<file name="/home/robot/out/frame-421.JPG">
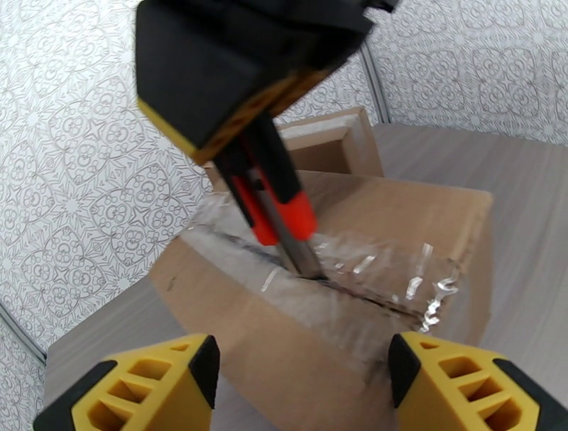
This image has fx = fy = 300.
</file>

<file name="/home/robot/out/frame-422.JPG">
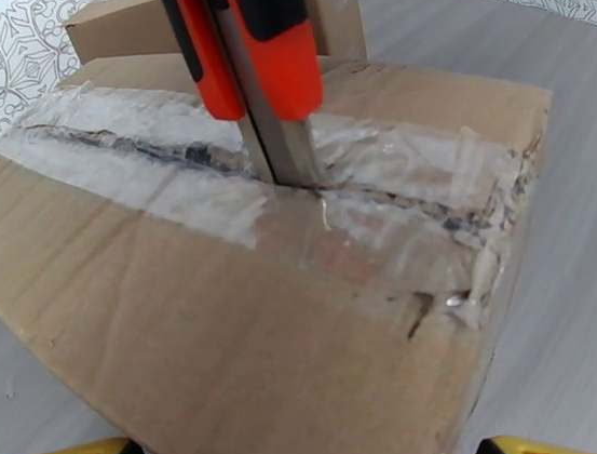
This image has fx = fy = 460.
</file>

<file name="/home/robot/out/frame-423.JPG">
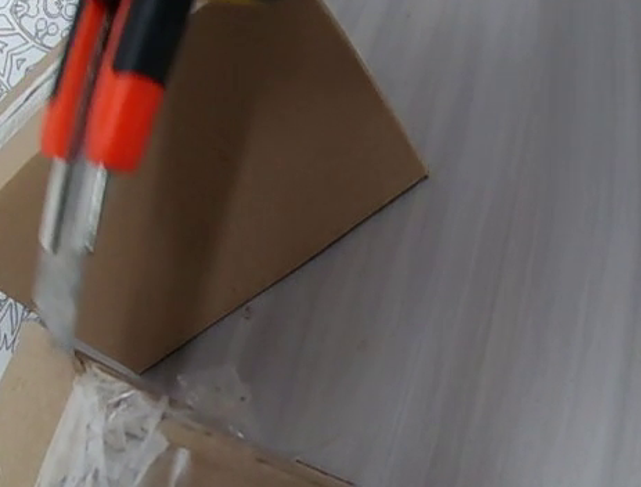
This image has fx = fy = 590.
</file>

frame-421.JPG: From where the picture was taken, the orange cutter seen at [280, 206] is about 12.0cm away.
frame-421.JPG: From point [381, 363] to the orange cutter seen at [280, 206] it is 7.4cm.
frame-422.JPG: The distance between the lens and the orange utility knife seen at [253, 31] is 8.0cm.
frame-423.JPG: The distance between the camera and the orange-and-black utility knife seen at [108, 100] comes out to 11.2cm.
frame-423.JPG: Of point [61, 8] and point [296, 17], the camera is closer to point [296, 17].
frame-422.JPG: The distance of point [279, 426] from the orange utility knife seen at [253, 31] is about 7.4cm.
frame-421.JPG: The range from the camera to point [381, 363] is 9.9cm.
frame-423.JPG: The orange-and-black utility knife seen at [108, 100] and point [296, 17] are 14.9cm apart.
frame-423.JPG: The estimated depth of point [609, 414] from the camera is 21.3cm.
